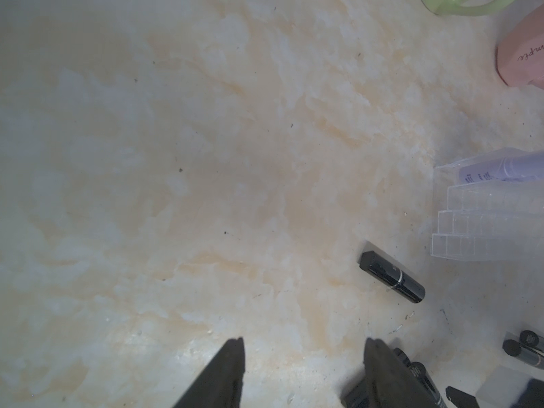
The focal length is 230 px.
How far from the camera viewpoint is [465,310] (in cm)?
24.4

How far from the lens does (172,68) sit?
0.178m

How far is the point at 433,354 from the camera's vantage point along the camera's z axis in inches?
9.01

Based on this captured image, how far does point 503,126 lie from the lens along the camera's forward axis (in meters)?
0.275

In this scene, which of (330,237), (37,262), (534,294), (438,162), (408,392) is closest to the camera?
(408,392)

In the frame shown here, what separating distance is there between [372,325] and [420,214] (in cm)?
12.2

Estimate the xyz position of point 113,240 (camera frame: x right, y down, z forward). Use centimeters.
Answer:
(-10.3, 2.3, 16.3)

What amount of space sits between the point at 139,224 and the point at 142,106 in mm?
76

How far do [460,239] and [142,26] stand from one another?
0.353 meters

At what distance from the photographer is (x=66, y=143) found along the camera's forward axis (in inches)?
6.30

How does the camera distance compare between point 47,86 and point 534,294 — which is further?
point 534,294

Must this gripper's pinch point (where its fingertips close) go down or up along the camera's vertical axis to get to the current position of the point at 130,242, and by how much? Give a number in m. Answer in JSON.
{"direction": "up", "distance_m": 0.030}

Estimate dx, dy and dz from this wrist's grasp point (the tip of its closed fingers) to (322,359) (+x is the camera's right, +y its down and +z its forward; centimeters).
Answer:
(3.4, 7.6, 10.3)

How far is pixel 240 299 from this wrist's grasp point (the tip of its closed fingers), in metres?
0.097

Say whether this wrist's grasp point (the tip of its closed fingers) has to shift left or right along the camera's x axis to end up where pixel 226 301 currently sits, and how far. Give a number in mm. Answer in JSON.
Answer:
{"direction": "left", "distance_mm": 45}

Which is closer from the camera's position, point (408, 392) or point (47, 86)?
point (408, 392)

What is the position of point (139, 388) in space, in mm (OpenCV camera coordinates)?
(-89, 118, 161)

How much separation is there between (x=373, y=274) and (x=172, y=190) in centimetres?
18.1

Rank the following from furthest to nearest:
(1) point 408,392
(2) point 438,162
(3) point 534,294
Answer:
(3) point 534,294
(2) point 438,162
(1) point 408,392

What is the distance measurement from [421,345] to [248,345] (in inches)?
7.50

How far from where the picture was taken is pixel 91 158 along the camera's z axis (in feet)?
0.535

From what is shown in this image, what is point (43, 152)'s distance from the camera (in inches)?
6.18

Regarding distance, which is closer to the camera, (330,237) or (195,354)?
(195,354)

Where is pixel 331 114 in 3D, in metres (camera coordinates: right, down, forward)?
(0.056, -0.076, 0.209)

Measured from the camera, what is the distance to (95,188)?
16.2cm

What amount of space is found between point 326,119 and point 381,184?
8.1cm

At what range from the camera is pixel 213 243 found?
7.01 inches
